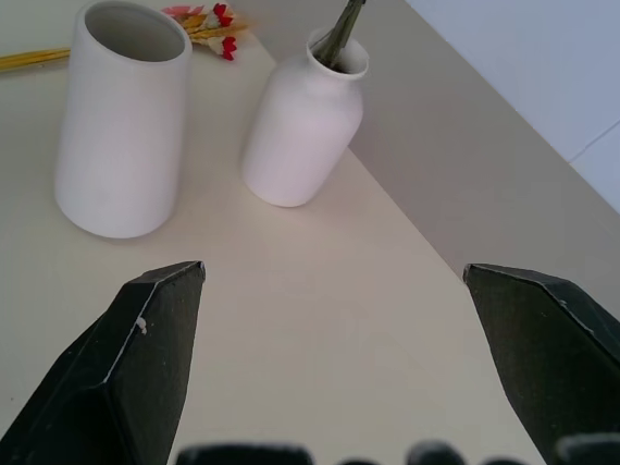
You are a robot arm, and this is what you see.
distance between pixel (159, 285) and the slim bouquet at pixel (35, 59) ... 376 mm.
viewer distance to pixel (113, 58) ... 206 mm.
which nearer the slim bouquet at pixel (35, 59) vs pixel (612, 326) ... Pixel (612, 326).
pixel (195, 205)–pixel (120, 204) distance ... 84 mm.
